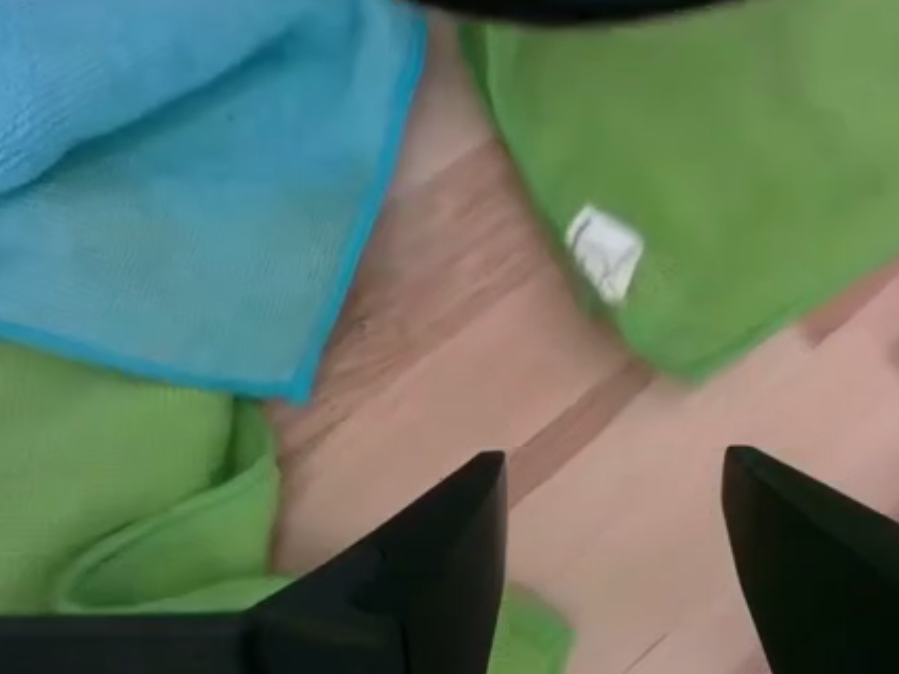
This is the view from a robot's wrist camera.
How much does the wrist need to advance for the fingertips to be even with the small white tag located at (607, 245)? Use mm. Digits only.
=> 140
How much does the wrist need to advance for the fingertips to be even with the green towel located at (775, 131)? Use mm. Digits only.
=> 175
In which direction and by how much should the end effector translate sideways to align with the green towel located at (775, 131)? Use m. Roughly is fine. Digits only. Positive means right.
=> +0.07
